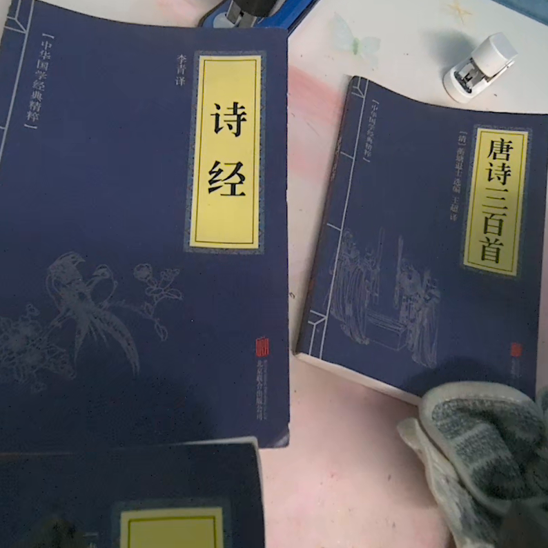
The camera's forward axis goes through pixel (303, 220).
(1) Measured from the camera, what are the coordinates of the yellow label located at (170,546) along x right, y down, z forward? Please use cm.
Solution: [-3.2, 7.3, 12.4]
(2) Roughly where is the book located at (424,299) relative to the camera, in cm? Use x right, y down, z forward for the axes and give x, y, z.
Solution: [7.3, 2.4, 25.5]
